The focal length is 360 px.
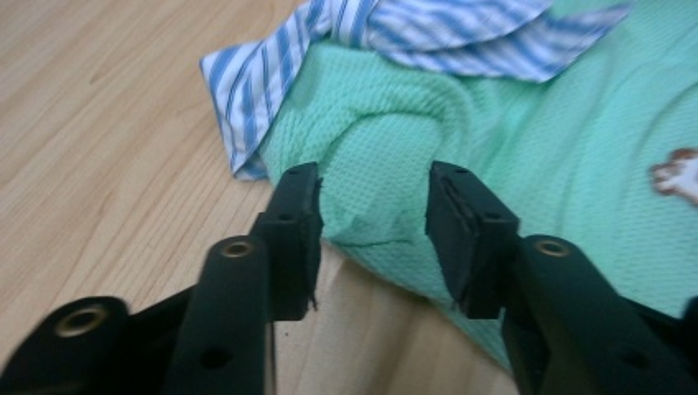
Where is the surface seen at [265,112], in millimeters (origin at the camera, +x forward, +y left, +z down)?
(143, 33, -34)

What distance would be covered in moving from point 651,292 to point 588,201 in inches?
1.20

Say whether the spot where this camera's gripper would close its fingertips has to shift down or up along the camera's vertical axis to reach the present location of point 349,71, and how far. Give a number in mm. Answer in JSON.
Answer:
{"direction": "up", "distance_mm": 52}

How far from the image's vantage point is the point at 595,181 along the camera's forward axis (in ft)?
0.385

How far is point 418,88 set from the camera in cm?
12.8

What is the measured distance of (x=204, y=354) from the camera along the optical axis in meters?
0.051

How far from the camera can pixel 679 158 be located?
11.5cm

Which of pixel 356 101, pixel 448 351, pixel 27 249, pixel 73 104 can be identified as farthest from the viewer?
pixel 73 104

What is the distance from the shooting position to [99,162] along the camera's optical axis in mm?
162

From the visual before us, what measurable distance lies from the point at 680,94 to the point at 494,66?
6.3 centimetres

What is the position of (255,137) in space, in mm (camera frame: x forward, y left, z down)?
(139, 36, -24)

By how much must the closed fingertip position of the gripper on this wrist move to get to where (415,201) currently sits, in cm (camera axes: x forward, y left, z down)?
(0.0, -1.1, -0.1)

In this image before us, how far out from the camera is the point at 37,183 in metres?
0.163

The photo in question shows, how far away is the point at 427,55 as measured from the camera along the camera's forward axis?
14.1 centimetres

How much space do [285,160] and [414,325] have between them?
0.231ft

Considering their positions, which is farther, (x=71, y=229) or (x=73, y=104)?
(x=73, y=104)

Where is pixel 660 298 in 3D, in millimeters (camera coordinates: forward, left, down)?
(94, -83, 27)

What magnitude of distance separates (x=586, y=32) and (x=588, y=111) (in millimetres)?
33

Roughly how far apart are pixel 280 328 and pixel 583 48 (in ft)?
0.489

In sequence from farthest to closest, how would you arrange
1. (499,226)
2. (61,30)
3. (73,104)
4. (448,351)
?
1. (61,30)
2. (73,104)
3. (448,351)
4. (499,226)

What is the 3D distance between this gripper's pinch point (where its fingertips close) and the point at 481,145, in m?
0.040

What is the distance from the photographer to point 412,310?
0.115 meters

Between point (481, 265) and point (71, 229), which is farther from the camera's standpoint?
point (71, 229)

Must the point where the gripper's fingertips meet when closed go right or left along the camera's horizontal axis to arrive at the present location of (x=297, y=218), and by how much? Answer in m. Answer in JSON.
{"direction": "left", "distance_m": 0.021}

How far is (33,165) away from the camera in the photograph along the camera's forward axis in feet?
0.552

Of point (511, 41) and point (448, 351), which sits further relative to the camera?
point (511, 41)
